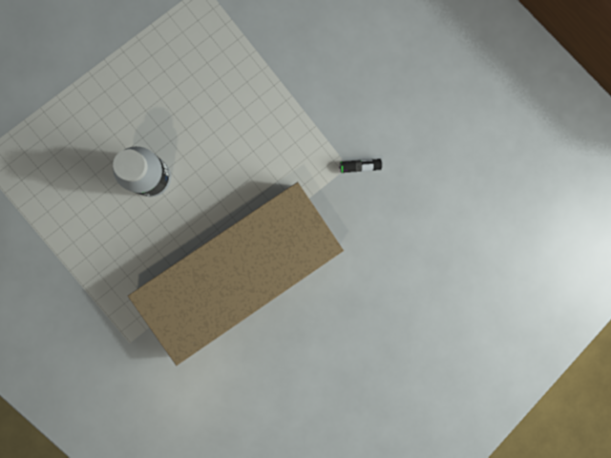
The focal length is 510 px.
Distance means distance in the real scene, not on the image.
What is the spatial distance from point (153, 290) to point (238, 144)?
19.8 centimetres

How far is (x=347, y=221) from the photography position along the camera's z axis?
620 millimetres

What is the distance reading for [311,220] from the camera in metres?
0.57

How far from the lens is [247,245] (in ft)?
1.83

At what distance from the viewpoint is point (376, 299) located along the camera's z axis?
0.62m

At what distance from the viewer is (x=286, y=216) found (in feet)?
1.85

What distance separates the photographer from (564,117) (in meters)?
0.65

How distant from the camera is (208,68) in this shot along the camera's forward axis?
602 mm

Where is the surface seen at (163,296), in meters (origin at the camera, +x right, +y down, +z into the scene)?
(-0.155, 0.074, 0.549)

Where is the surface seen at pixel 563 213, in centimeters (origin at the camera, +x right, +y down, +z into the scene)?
(32.7, -2.0, 65.0)

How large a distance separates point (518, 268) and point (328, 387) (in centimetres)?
28.1

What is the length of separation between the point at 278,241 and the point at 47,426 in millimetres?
345

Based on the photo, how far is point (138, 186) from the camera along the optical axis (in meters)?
0.51

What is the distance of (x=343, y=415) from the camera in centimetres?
61.8

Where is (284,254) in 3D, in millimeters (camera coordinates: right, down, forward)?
(-24, 28, 564)

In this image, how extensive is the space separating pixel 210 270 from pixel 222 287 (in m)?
0.02
